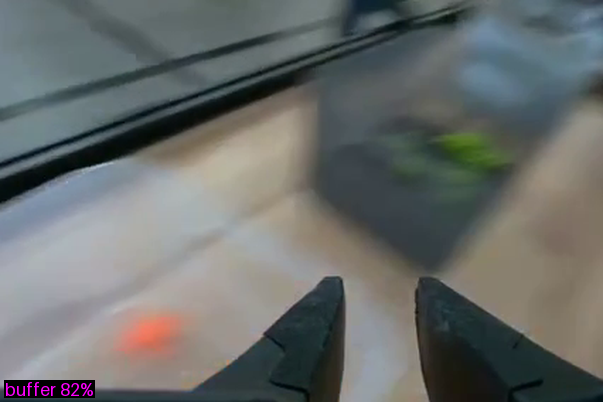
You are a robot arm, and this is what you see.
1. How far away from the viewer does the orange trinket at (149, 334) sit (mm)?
roughly 227 mm
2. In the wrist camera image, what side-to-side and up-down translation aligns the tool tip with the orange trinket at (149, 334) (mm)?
left: 107 mm, down: 75 mm
